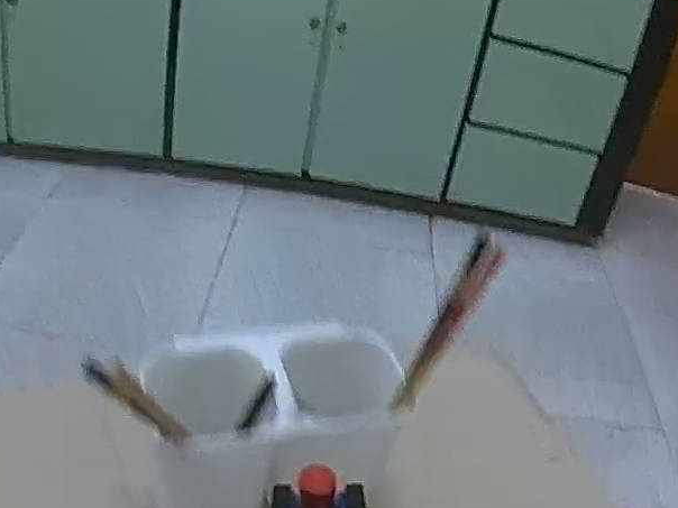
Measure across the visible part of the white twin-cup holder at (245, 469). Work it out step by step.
Real span: about 13.7 cm
Edge pixels: (155, 450), (400, 420)
Span in the image = sqrt((400 - 155)^2 + (450 - 420)^2) = 247 px
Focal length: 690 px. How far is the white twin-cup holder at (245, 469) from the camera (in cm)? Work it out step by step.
Depth = focal length * real span / span in the image = 690 * 13.7 / 247 = 38.3 cm
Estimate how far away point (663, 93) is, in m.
2.024
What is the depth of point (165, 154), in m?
1.756
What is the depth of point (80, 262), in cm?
146.3
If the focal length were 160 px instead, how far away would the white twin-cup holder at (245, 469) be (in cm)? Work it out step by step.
Depth = focal length * real span / span in the image = 160 * 13.7 / 247 = 8.9 cm
